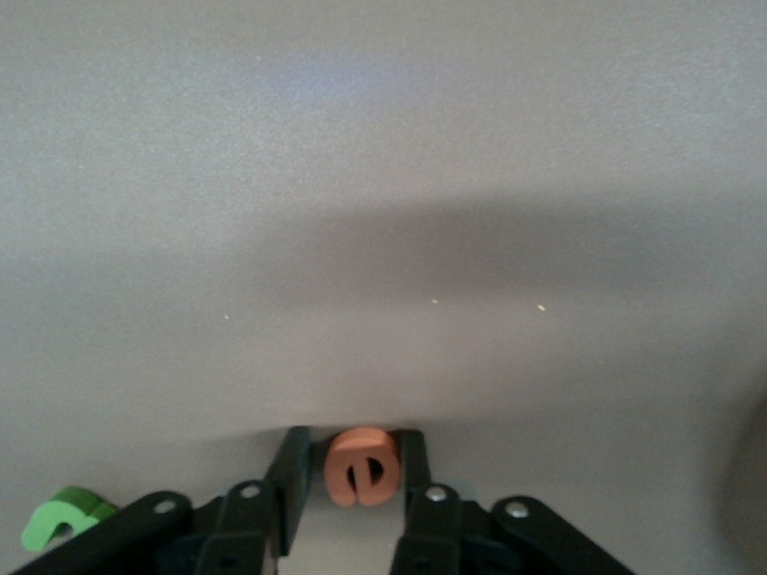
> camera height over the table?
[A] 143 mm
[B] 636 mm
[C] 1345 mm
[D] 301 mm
[A] 143 mm
